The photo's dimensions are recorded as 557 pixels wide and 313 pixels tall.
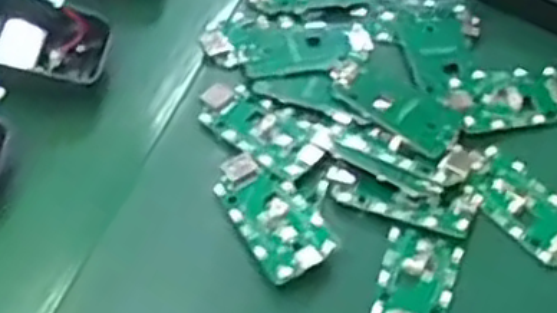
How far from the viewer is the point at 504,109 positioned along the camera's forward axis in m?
0.437

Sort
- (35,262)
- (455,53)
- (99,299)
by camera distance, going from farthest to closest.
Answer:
(455,53) → (35,262) → (99,299)

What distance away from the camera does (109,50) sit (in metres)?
0.447

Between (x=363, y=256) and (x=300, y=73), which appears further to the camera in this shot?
(x=300, y=73)

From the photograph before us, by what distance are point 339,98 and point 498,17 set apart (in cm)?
10.7

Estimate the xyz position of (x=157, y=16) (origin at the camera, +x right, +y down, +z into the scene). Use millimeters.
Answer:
(-63, -73, 472)

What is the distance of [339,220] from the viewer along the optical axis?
0.403m

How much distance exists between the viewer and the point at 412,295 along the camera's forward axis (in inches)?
15.20

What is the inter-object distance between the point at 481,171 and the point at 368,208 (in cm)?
5.8

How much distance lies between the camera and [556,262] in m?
0.399

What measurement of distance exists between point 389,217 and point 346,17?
11.6 centimetres

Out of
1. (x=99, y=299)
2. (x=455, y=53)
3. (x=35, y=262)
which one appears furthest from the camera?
(x=455, y=53)

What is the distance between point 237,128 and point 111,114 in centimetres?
6.6

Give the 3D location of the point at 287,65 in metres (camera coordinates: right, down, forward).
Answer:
(0.004, -0.044, 0.440)

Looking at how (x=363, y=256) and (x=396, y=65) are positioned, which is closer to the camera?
(x=363, y=256)

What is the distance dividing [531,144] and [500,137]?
1.5cm

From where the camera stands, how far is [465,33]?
1.513 ft

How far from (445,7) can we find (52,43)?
20.1cm

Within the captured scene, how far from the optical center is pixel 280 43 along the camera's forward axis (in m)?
0.450

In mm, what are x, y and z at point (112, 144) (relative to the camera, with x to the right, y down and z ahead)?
(-80, -6, 438)

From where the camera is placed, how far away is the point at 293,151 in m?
0.411

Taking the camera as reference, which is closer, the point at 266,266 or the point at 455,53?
the point at 266,266

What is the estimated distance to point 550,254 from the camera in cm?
40.0
